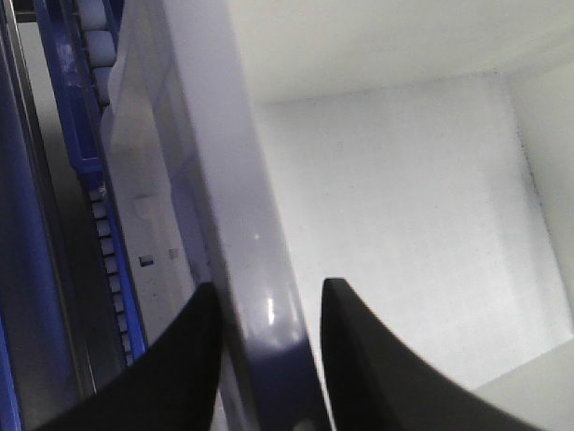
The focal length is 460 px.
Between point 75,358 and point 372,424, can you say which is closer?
point 372,424

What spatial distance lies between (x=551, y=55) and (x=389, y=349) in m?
0.40

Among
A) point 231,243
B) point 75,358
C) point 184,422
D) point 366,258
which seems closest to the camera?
point 184,422

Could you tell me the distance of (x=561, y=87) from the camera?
399 millimetres

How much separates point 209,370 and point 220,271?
21 mm

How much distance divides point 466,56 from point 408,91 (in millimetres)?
51

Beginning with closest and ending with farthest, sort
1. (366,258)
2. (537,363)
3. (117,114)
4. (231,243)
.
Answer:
(231,243) → (117,114) → (366,258) → (537,363)

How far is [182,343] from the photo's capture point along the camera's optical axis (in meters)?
0.09

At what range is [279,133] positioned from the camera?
33.9 cm

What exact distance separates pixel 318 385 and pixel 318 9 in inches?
7.05

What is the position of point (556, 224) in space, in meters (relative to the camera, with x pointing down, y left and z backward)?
(0.008, -0.246, -0.433)

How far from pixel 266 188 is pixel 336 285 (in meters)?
0.03

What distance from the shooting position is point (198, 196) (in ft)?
0.36

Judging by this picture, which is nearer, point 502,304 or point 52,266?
point 52,266

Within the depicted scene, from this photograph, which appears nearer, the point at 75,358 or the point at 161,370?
the point at 161,370

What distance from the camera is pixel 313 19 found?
22.7cm

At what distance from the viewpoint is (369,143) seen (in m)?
0.37

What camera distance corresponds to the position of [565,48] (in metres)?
0.38

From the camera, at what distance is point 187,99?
101mm

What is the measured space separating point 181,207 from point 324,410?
0.07 metres

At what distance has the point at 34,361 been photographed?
278 mm

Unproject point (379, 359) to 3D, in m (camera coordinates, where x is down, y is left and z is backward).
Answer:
(0.025, -0.016, -0.083)

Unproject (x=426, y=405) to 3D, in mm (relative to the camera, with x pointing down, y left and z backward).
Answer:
(28, -20, -69)
